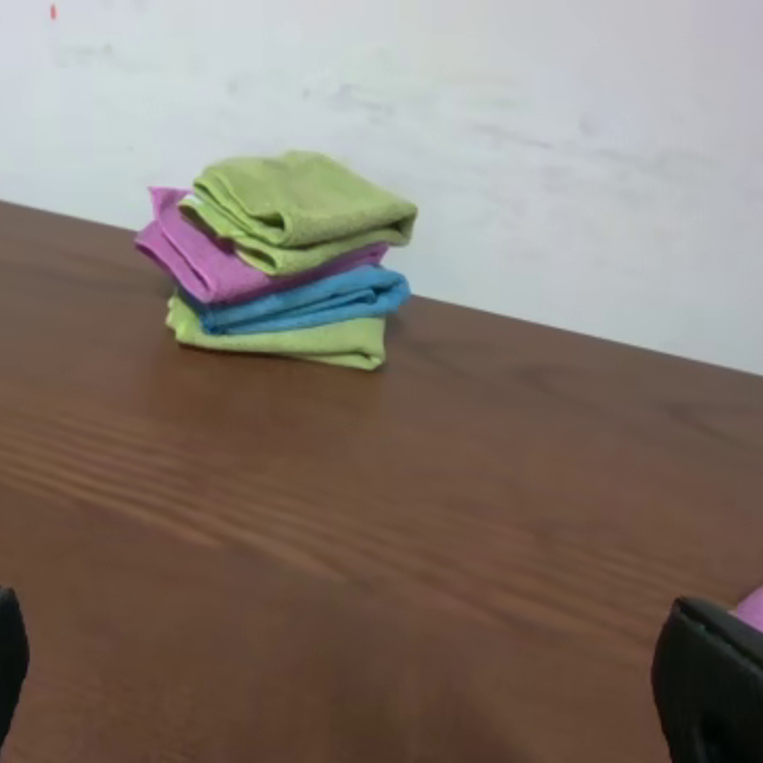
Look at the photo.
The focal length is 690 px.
State the lateral offset of the cloth at column 342, row 342 with respect to the gripper tips.
0.003 m right
How far away along the pointing direction is the cloth at column 342, row 342 from the gripper fingertips?
0.379 m
